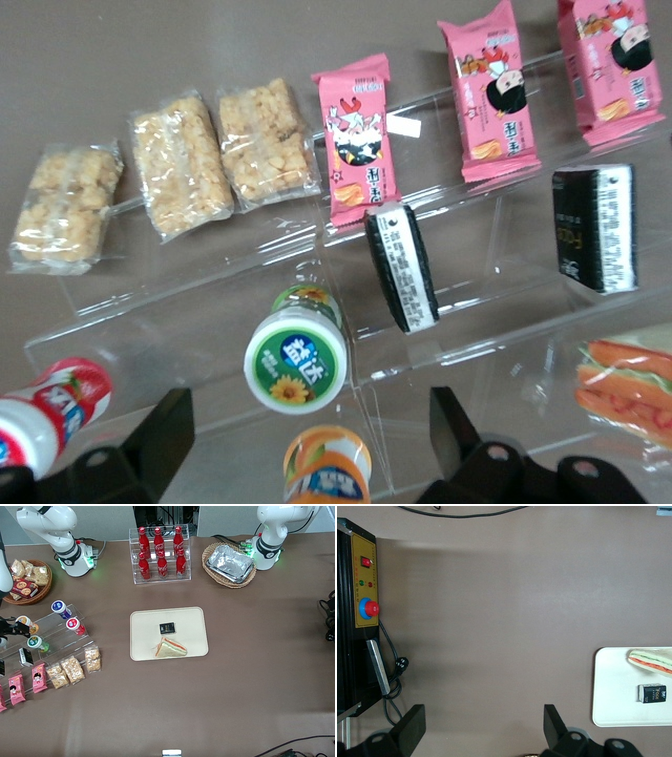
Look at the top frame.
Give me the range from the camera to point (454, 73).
In camera coordinates, point (454, 73) has a depth of 12in.
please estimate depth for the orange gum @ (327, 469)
From the viewpoint of this photo, the orange gum @ (327, 469) is 8in away.
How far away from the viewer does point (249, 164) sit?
Looking through the camera, point (249, 164) is about 12in away.
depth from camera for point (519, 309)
The camera sees point (519, 309) at a depth of 15in.
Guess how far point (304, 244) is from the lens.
The photo places point (304, 244) at a depth of 15in.
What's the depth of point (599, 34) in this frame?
The range from the camera to point (599, 34) is 11in.
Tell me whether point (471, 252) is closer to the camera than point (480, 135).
No.
